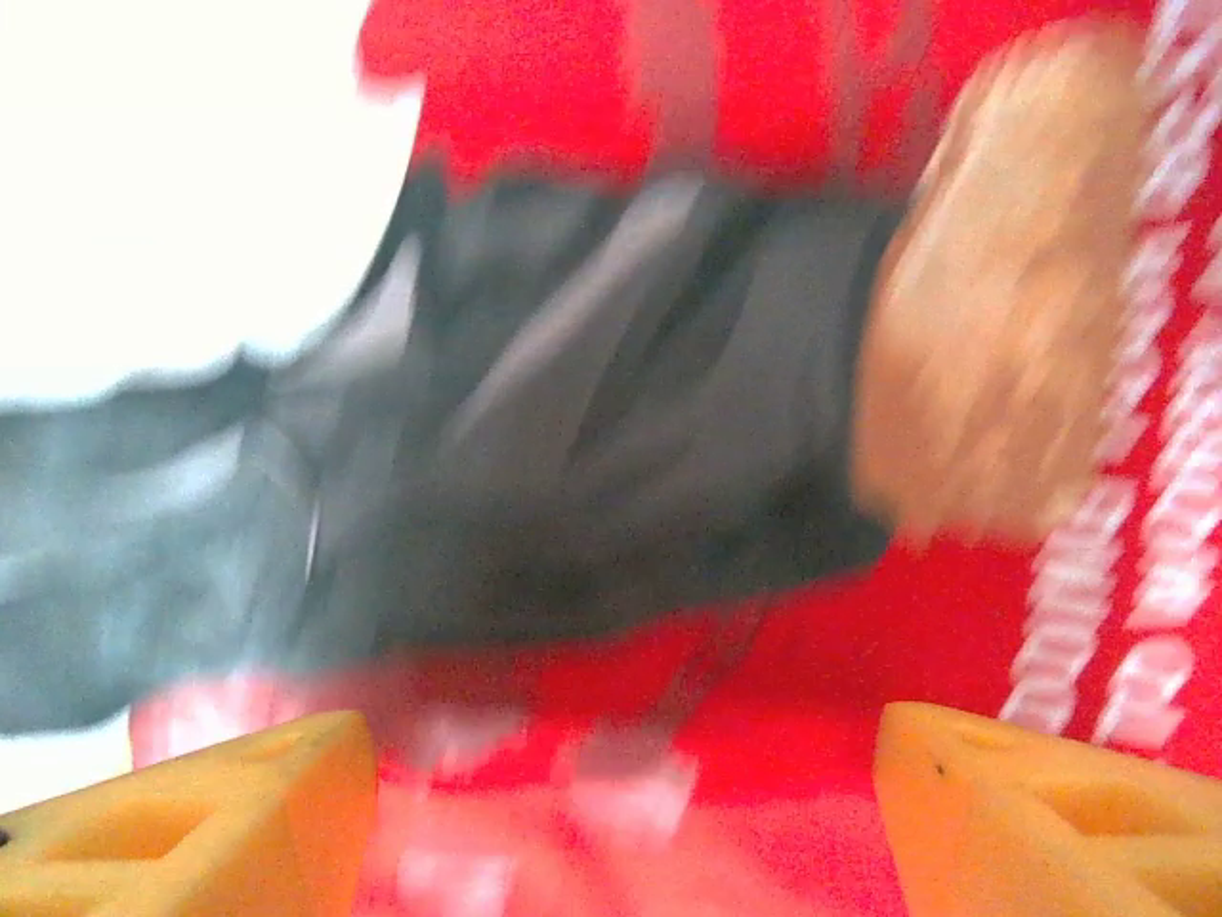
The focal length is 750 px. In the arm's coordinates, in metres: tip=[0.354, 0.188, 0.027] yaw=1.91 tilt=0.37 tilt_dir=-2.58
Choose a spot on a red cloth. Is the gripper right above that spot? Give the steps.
Red cloth: pixel (974, 629)
Where the gripper would land: (631, 705)
Gap right in the image ≈ 0.046 m
Gap up in the image ≈ 0.011 m
Image right, in the arm's axes = (cos(yaw), sin(yaw)) = (cos(1.91), sin(1.91)) = (-0.333, 0.943)
Image up, in the arm's axes = (-sin(yaw), cos(yaw)) = (-0.943, -0.333)
Move = gap right · image right + gap up · image up = 0.046 · (-0.333, 0.943) + 0.011 · (-0.943, -0.333) = (-0.026, 0.040) m
Target = tip + move = (0.354, 0.188) + (-0.026, 0.040) = (0.328, 0.228) m
Length of the move = √((-0.026)² + 0.040²) = 0.048 m
Lined up (within 0.02 m)? 0.048 ≥ 0.02, so no
